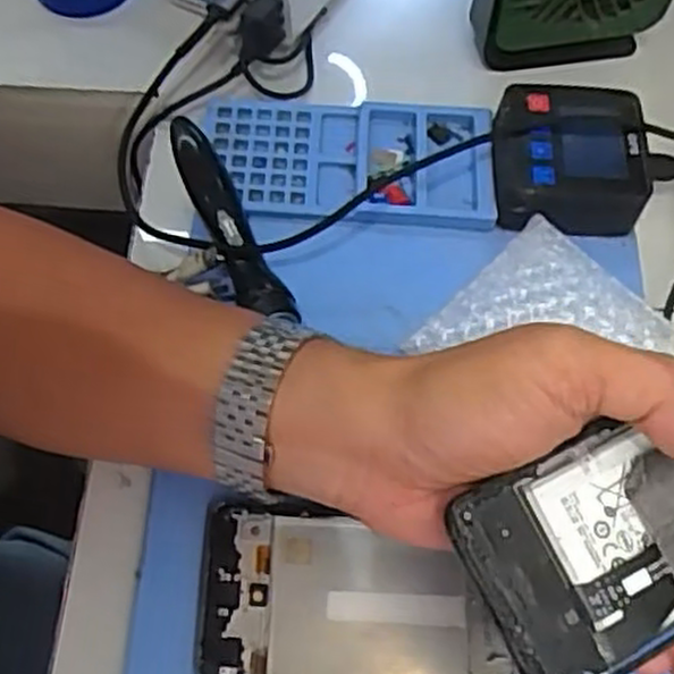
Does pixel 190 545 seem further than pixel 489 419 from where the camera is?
Yes

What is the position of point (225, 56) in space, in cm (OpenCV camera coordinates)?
(-6.1, -15.4, 46.5)

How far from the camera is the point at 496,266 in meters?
0.40

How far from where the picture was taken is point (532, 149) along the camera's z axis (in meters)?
0.41

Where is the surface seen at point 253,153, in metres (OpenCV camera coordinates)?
(-0.043, -0.094, 0.435)

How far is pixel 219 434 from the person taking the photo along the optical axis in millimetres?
305

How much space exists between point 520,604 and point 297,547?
10.3 centimetres

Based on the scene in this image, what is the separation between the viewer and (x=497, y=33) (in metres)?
0.45

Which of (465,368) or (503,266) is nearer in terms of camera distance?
(465,368)

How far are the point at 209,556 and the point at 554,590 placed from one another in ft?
0.45

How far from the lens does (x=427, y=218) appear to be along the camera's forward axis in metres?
0.42

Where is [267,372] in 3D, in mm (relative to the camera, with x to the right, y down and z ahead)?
(-25, 13, 299)

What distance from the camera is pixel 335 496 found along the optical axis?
0.991 feet

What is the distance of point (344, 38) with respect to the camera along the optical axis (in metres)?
0.51

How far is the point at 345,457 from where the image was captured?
28.8 cm

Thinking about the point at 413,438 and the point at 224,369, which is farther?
the point at 224,369

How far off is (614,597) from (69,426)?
0.22 m

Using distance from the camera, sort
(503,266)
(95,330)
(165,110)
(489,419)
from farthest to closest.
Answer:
1. (165,110)
2. (503,266)
3. (95,330)
4. (489,419)

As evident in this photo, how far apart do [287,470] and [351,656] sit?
85 millimetres

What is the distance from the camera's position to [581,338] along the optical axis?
10.47 inches

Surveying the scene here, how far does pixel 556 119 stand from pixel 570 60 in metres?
0.08

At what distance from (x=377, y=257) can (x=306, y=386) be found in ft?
0.48

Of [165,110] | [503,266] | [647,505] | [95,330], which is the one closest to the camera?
[647,505]
